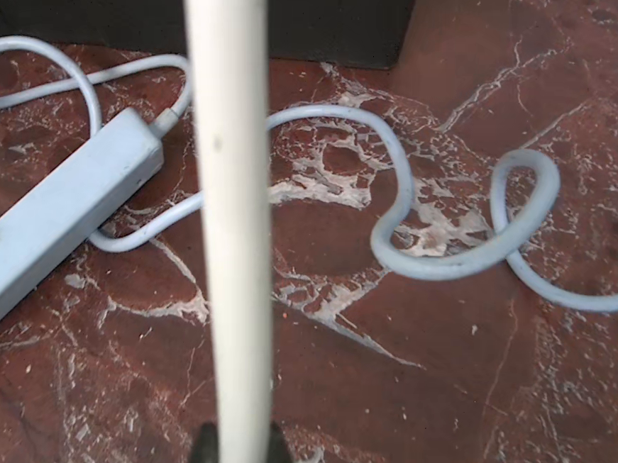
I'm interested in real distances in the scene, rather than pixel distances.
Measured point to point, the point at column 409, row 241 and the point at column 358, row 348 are 6.4 cm apart.
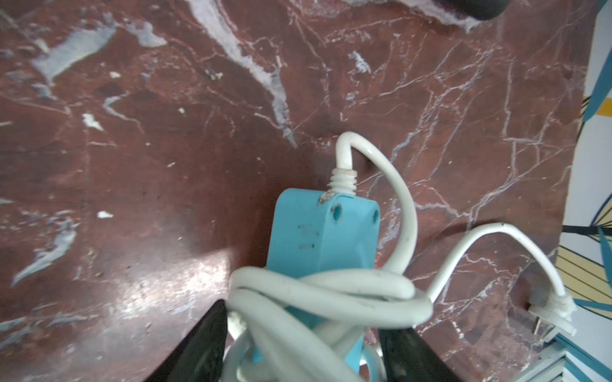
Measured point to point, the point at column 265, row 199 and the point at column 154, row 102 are 6.9 cm apart.
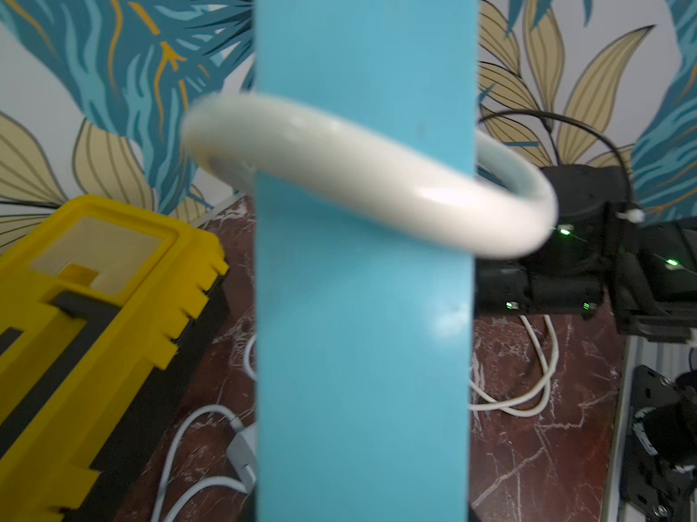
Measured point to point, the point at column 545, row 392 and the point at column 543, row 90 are 47.5 cm apart.
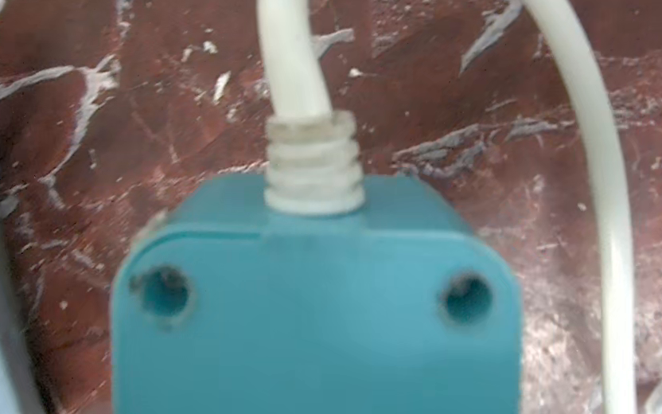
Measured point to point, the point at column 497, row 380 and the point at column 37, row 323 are 23.3 cm apart.
